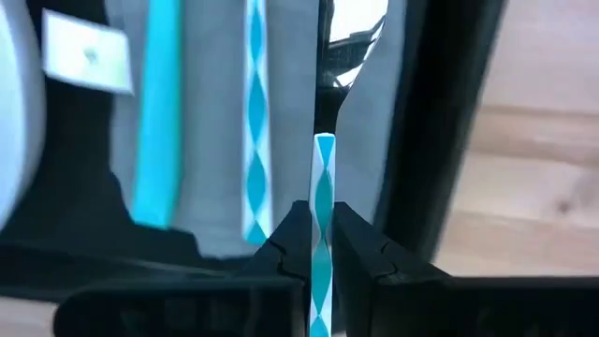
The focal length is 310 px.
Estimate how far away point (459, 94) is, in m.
0.123
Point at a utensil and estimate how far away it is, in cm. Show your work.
Position in the image: (256, 227)
Endpoints: (243, 122), (269, 122)
Apparent span = 269 - 243 = 26 px
True span ≈ 1.2 cm
Depth = focal length · true span / apparent span = 310 · 1.2 / 26 = 14.3 cm
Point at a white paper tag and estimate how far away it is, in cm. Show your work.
Position in the image: (86, 46)
Endpoints: (78, 85), (95, 23)
Apparent span = √((95 - 78)² + (85 - 23)²) = 64 px
True span ≈ 2.9 cm
Depth = focal length · true span / apparent span = 310 · 2.9 / 64 = 14.0 cm
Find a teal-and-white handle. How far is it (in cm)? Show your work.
Position in the image: (159, 140)
Endpoints: (141, 111), (180, 115)
Apparent span = √((180 - 141)² + (115 - 111)²) = 39 px
True span ≈ 1.8 cm
Depth = focal length · true span / apparent span = 310 · 1.8 / 39 = 14.3 cm
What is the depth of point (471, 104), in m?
0.122
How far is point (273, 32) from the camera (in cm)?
13.6
